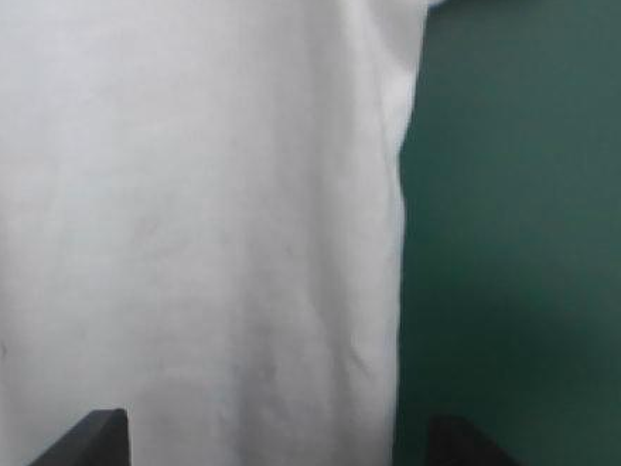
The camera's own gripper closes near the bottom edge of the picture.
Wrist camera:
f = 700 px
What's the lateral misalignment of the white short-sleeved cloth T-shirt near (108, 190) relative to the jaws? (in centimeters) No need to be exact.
3 centimeters to the left
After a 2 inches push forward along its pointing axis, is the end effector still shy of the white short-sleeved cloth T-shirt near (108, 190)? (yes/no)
no
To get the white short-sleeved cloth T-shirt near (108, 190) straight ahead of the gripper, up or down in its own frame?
up
